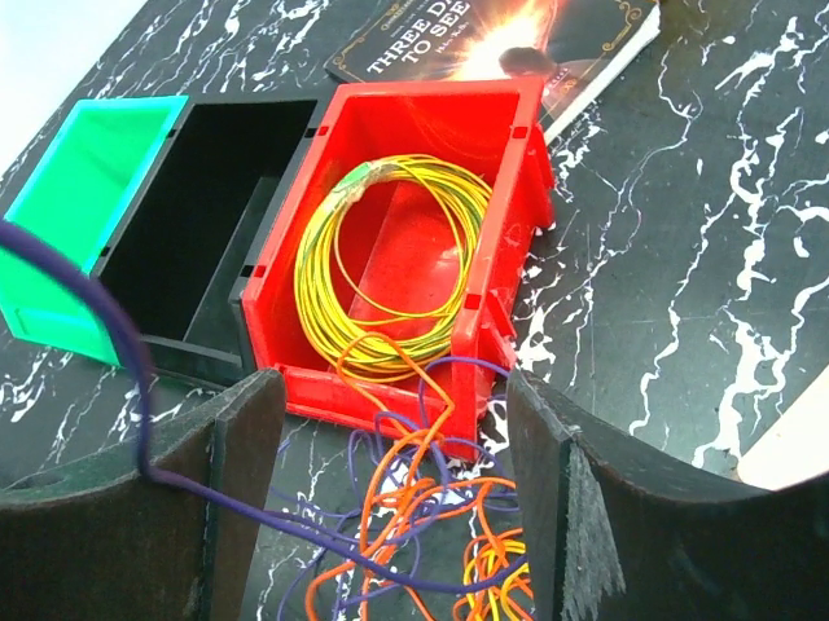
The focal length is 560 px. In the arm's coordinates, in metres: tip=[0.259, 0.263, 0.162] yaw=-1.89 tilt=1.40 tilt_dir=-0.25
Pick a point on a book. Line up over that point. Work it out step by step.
Book: pixel (570, 42)
Where the gripper would land: (517, 491)
Gap right in the image: about 0.067 m
Gap up in the image: about 0.276 m
Image right, in the arm's axes = (cos(yaw), sin(yaw)) = (cos(-1.89), sin(-1.89)) = (-0.314, -0.949)
Image up, in the arm's axes = (-sin(yaw), cos(yaw)) = (0.949, -0.314)
Move = gap right * image right + gap up * image up = 0.067 * (-0.314, -0.949) + 0.276 * (0.949, -0.314) = (0.241, -0.150) m
New position = tip + move = (0.259, 0.263) + (0.241, -0.150) = (0.500, 0.113) m
Distance to move = sqrt(0.241^2 + (-0.150)^2) = 0.284 m
Already lined up (within 0.02 m)? 0.284 >= 0.02, so no
